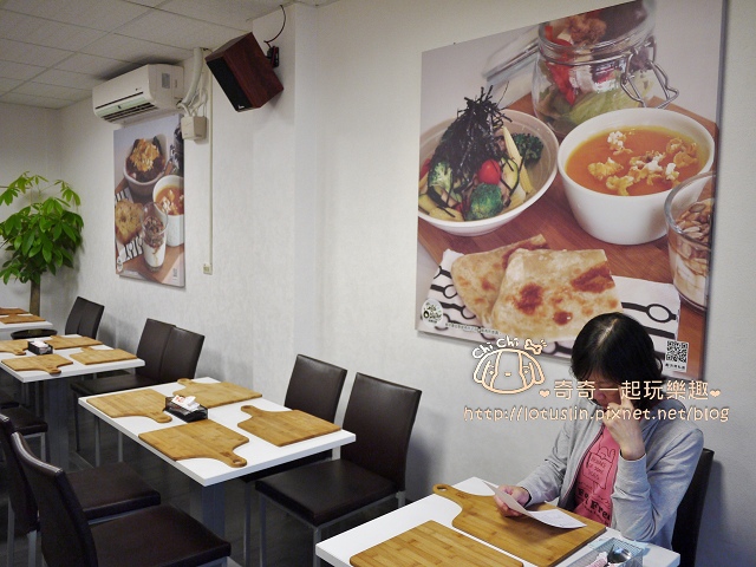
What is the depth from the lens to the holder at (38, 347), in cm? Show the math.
Edges: (27, 348), (52, 348)
Actual span parallel to the image plane ≈ 15.8 cm
Apparent span = 52 - 27 = 25 px
Focal length ≈ 610 px
Distance = focal length × actual span / apparent span = 610 × 15.8 / 25 = 385.5 cm
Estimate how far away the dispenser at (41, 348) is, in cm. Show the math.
Edges: (27, 348), (52, 348)
Actual span parallel to the image plane ≈ 15.8 cm
Apparent span = 52 - 27 = 25 px
Distance = focal length × actual span / apparent span = 610 × 15.8 / 25 = 385.5 cm
